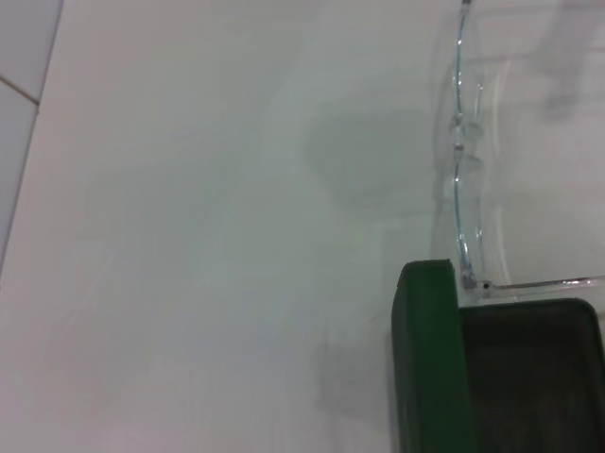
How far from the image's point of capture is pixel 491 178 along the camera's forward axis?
277 millimetres

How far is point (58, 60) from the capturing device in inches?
17.07

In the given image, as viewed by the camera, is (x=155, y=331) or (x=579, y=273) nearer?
(x=579, y=273)

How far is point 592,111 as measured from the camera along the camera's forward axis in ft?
0.88

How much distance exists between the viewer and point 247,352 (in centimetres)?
29.6

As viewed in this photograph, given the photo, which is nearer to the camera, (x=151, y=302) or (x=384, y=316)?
(x=384, y=316)

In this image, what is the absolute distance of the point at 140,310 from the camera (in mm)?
330

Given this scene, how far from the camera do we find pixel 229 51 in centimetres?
37.2

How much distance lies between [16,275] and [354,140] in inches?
9.28

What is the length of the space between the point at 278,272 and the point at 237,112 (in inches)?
4.28

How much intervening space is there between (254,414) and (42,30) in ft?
1.07

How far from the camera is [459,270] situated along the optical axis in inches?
10.56

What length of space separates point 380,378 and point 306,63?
0.19 meters

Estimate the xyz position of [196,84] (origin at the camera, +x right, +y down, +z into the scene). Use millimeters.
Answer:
(-65, -94, 373)

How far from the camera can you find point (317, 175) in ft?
1.03

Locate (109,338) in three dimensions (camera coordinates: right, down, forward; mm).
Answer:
(-107, 63, 332)

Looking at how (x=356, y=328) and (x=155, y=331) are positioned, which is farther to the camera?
(x=155, y=331)
